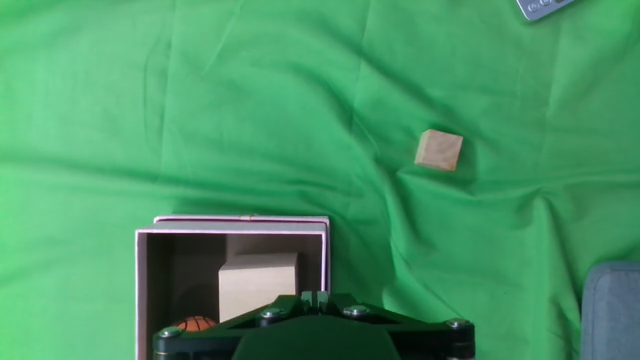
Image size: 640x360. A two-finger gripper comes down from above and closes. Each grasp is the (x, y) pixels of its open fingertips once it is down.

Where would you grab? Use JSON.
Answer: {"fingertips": [[407, 144], [463, 158]]}

